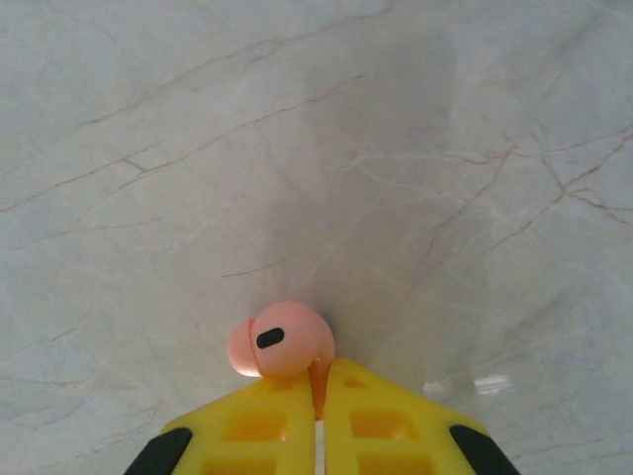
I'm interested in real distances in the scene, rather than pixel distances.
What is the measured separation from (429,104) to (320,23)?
0.03 meters

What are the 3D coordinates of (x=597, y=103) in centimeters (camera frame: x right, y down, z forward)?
(5.0, -2.4, 6.8)

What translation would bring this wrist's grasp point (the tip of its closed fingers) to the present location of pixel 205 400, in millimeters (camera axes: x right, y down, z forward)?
(-30, 7, 9)

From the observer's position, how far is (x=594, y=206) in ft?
0.24

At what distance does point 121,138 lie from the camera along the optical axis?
8.2 centimetres

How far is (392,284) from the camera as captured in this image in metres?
0.08

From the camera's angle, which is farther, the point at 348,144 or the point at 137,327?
the point at 137,327

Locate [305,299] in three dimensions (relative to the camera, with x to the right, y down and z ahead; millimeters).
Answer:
(-2, 14, 88)

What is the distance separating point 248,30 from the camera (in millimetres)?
72

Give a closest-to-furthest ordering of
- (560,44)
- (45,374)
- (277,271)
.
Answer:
(560,44), (277,271), (45,374)

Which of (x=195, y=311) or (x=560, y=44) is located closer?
(x=560, y=44)

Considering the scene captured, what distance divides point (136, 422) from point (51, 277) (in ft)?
0.15

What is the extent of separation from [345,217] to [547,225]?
39 millimetres

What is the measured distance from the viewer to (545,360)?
8.5cm

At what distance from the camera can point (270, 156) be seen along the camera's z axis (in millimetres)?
79

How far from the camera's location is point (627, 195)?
7.2 cm

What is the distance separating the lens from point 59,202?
89 millimetres

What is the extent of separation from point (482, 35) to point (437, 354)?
65 millimetres

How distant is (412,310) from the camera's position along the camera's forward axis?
85 mm

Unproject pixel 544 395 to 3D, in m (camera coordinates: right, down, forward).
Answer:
(0.053, 0.036, 0.087)

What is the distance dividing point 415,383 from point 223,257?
5.4 cm

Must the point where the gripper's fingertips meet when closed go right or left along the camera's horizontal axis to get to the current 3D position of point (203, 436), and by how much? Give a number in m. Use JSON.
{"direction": "left", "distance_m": 0.019}

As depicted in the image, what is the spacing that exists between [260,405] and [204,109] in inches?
2.28

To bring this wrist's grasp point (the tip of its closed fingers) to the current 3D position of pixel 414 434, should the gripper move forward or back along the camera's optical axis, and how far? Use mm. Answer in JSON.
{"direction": "back", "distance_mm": 30}

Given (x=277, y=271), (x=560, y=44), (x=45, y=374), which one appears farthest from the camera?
(x=45, y=374)

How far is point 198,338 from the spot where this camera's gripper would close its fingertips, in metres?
0.03

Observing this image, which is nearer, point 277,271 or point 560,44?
point 560,44
